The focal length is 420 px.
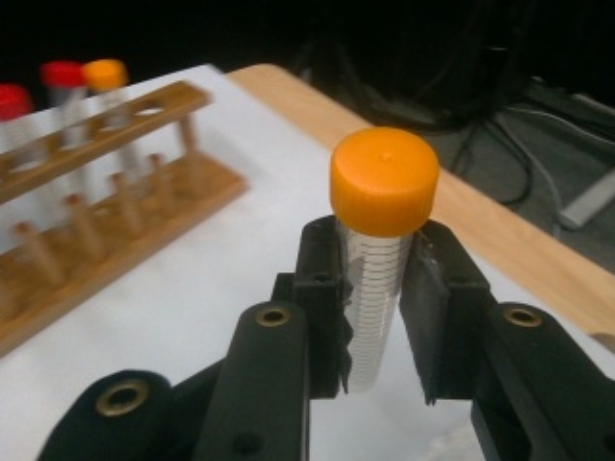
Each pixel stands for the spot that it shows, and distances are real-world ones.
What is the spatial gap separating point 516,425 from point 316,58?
1595 mm

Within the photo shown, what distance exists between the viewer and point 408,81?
1.459 metres

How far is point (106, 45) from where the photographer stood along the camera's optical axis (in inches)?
42.34

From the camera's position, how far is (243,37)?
1.375 meters

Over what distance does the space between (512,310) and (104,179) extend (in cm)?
39.3

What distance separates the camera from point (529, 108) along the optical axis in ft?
5.778

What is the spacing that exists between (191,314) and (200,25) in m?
1.182

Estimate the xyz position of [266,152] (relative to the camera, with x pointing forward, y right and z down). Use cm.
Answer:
(42.9, -4.1, -7.9)

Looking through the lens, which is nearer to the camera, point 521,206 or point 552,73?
point 521,206

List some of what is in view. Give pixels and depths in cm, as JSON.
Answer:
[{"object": "orange cap", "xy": [383, 181], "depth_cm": 6.2}]

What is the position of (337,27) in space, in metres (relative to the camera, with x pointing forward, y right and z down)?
(1.437, 0.105, -0.702)

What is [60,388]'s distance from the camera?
0.844 ft

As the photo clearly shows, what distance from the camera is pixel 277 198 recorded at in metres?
0.382

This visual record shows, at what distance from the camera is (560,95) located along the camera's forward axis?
183.0 centimetres

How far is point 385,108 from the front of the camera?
61.73 inches

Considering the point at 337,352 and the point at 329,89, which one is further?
the point at 329,89

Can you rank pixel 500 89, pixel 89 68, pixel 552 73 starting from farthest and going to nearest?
pixel 552 73, pixel 500 89, pixel 89 68

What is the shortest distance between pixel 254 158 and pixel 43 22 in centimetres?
83.0
